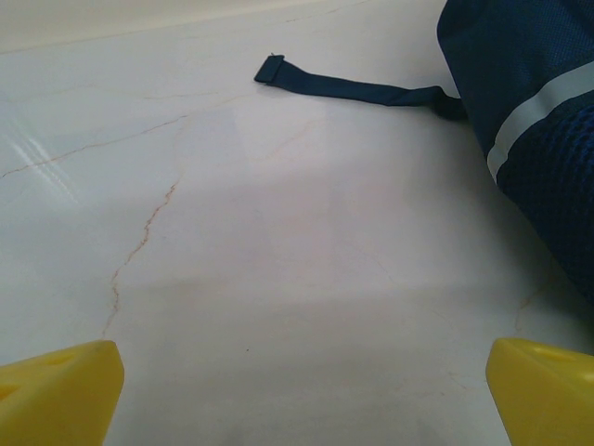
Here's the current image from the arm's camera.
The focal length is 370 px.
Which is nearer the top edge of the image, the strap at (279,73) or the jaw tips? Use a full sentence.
The strap at (279,73) is nearer the top of the image than the jaw tips.

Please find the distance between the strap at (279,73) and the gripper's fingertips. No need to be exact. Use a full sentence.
Measured at the fingertips, my distance to the strap at (279,73) is 23 centimeters.

